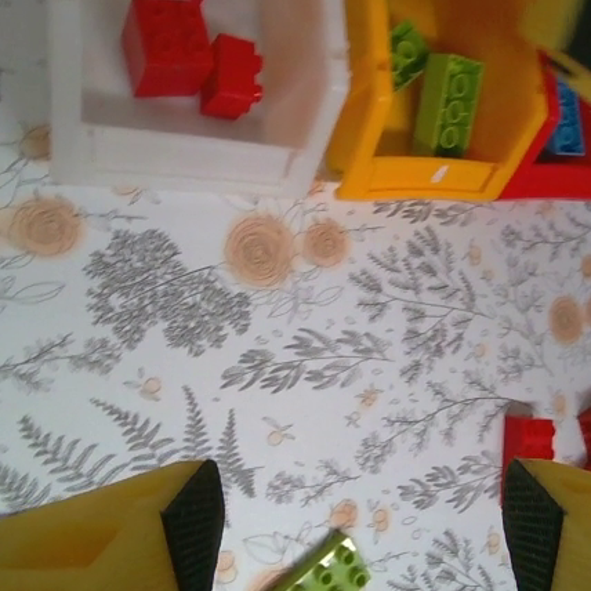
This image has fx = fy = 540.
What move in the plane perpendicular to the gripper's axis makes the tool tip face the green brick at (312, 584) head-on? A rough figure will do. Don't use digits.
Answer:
Left: twenty-four millimetres / down: two hundred three millimetres
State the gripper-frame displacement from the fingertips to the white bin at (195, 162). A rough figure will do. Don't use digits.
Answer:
Left: seventy-five millimetres / up: sixteen millimetres / forward: one hundred eighty millimetres
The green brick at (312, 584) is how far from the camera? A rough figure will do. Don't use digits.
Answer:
Two hundred ninety-three millimetres
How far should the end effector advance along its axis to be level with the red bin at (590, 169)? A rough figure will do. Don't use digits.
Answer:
Three hundred eighteen millimetres
